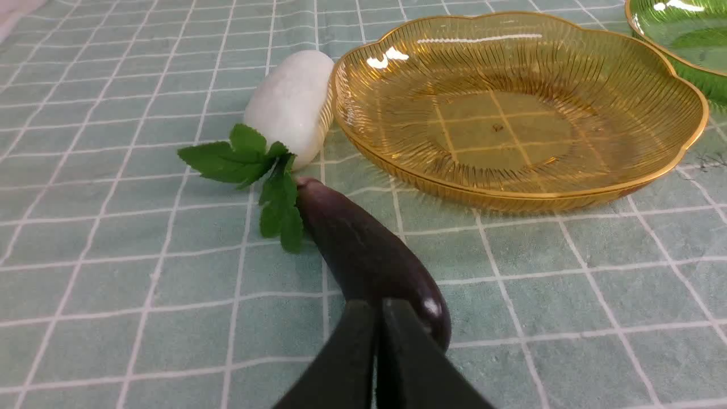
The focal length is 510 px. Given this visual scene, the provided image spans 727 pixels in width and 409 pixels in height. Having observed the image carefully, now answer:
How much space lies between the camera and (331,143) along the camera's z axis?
0.38m

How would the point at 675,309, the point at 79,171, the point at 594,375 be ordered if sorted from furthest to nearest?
the point at 79,171, the point at 675,309, the point at 594,375

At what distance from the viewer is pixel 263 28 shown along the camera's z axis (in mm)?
543

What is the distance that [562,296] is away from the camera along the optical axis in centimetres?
26.8

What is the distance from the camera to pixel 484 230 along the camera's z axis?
30.6cm

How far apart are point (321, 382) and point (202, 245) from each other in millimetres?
245

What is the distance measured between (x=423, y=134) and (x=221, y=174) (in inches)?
5.96

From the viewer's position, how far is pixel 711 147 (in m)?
0.36

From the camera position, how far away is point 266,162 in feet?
1.05

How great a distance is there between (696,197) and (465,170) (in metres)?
0.14

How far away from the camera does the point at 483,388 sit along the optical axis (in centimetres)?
23.2

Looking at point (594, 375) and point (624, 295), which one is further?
point (624, 295)

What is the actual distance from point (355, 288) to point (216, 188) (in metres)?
0.16

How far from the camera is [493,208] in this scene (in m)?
0.30

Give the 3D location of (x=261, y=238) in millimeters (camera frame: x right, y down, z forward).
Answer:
(-63, 16, 310)

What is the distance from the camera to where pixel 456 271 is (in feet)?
0.93

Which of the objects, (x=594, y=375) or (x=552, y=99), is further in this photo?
(x=552, y=99)

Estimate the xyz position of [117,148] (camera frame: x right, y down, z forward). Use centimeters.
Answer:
(-18.7, -4.7, 38.8)

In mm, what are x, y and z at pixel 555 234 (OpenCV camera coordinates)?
(111, 14, 302)

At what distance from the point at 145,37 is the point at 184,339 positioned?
39.8cm

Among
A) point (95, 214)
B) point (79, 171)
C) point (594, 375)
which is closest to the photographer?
point (594, 375)

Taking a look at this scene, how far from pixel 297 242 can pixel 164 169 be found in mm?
132
